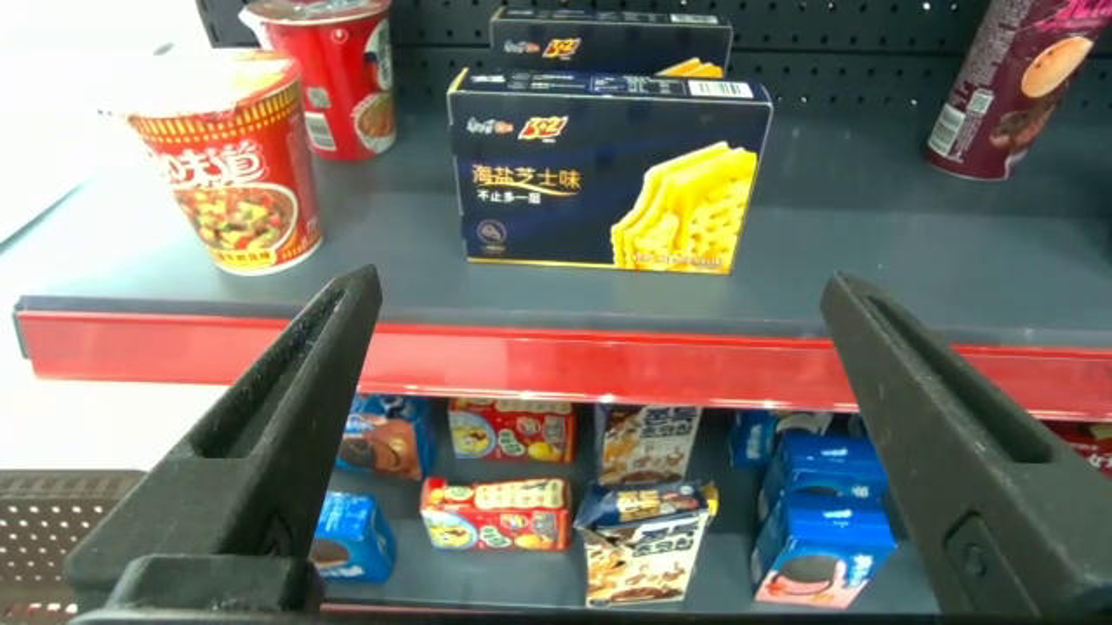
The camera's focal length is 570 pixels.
width of the blue cracker box near x=608, y=158 in scene = 9.5 centimeters
distance camera to the red noodle cup near x=218, y=124 = 24.9 centimeters
the blue cracker box near x=608, y=158 max extent = 14.7 centimeters
length estimate for the red noodle cup near x=218, y=124 = 11.7 centimeters
the red noodle cup near x=218, y=124–the red shelf lip near x=454, y=361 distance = 15.1 centimeters
